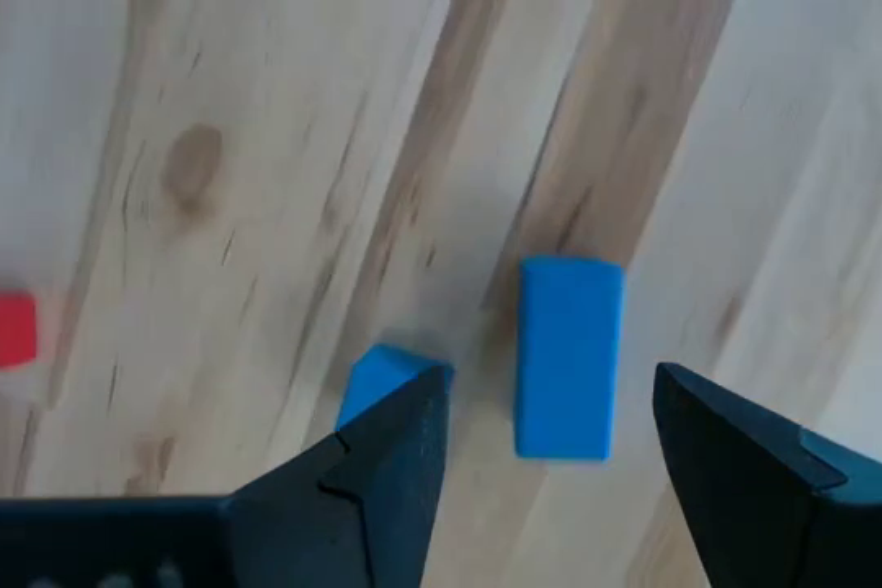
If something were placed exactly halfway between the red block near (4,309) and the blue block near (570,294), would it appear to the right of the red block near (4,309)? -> Yes.
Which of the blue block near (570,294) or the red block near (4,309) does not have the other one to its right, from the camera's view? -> The blue block.
